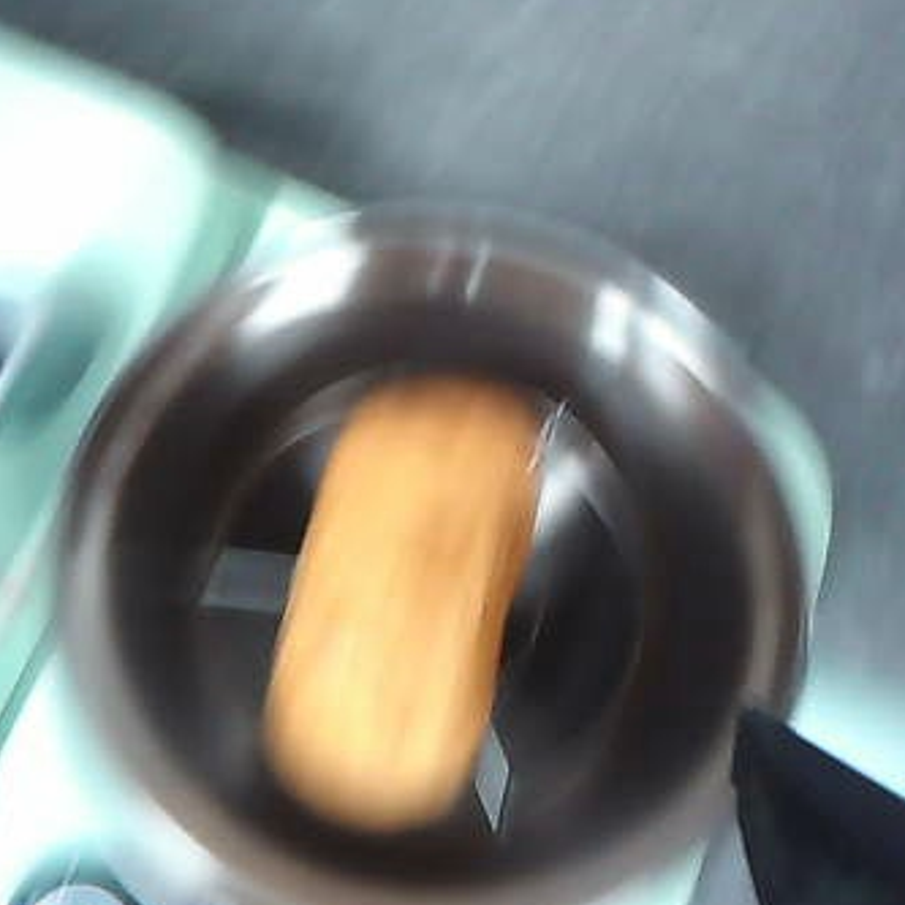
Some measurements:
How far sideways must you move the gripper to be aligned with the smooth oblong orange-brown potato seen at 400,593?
right by 0.7 centimetres
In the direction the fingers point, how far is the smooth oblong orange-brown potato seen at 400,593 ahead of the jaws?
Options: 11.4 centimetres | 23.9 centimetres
11.4 centimetres
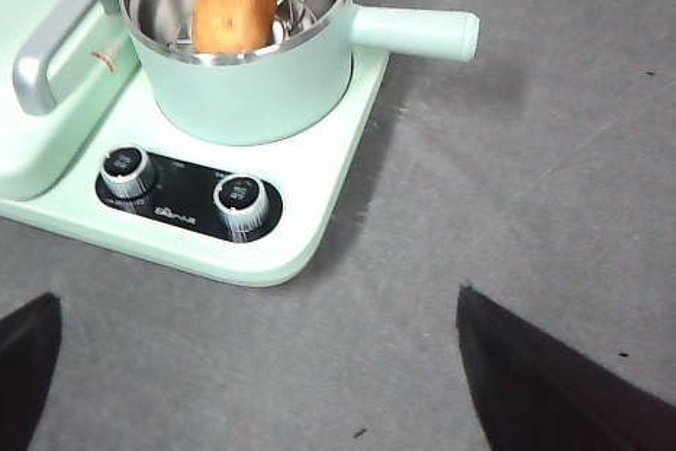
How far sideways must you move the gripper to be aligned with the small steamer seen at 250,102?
left by 0.6 centimetres
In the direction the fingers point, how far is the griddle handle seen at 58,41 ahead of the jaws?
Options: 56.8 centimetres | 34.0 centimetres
34.0 centimetres
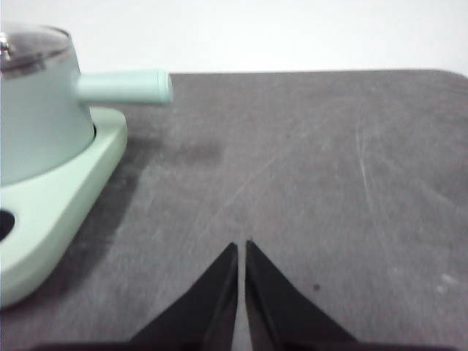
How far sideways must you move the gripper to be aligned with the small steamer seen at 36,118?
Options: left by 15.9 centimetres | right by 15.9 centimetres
left by 15.9 centimetres
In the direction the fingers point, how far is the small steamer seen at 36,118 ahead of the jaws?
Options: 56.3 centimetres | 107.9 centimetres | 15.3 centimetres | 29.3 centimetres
15.3 centimetres
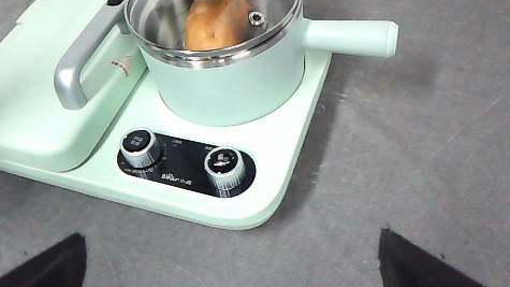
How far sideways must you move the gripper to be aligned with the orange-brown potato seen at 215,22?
left by 1.5 centimetres
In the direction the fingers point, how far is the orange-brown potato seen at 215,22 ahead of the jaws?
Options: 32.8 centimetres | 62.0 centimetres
32.8 centimetres
